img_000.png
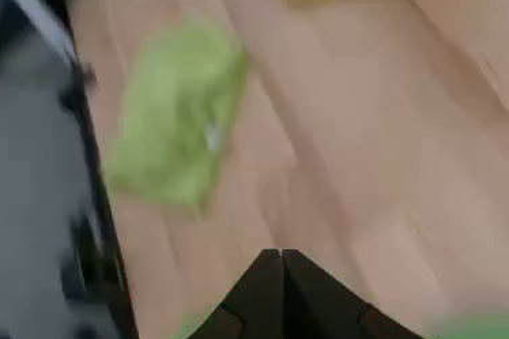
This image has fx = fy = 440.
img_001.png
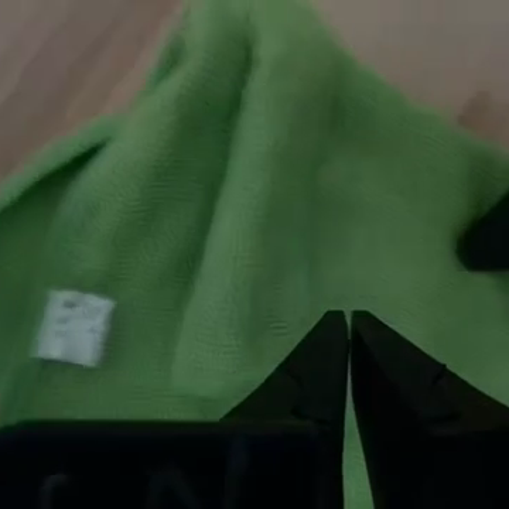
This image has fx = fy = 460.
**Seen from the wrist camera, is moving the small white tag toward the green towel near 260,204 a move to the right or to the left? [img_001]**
right

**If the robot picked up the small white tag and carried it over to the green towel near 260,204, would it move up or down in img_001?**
up

